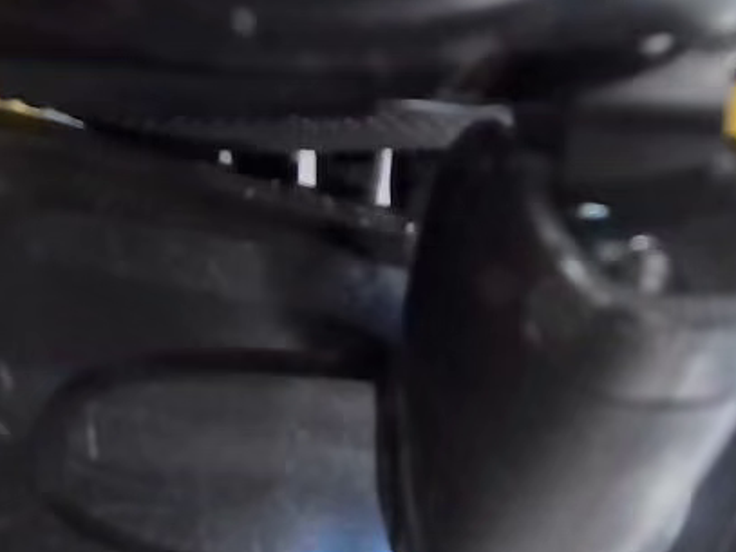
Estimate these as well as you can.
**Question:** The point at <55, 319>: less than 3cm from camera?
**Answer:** no

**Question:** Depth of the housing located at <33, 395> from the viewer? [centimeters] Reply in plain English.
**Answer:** Close to 7.5cm.

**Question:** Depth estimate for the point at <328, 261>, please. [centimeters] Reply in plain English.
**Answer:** Depth: 8.8cm.

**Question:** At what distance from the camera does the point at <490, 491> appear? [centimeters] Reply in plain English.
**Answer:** I'd say 6.5cm.

